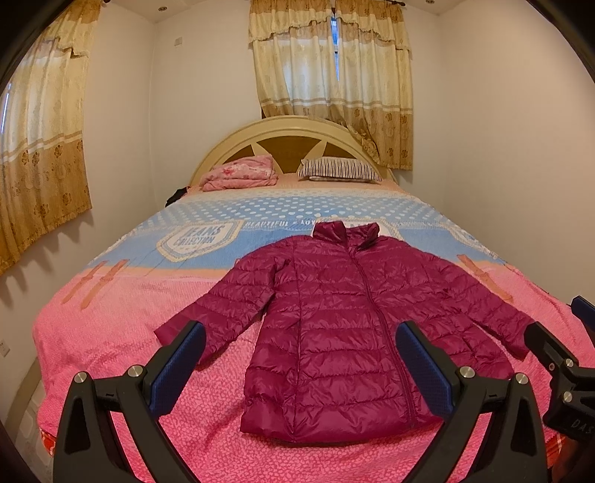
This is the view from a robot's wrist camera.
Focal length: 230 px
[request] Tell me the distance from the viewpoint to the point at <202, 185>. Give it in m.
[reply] About 1.555 meters
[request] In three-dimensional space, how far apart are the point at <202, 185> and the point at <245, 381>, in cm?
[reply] About 159.4 centimeters
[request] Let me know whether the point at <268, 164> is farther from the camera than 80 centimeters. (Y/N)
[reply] Y
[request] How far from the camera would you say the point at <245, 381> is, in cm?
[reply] About 27.7 centimeters
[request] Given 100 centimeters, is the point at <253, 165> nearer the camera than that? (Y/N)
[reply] N
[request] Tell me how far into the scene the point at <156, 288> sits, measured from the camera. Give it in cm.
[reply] About 50.1 centimeters
